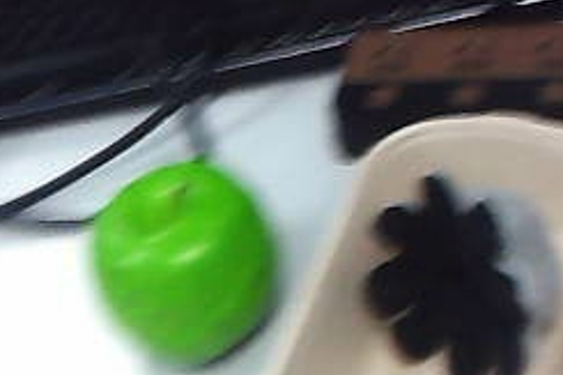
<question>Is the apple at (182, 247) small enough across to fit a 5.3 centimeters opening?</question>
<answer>No.</answer>
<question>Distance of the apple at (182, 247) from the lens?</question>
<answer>41.2 centimeters.</answer>
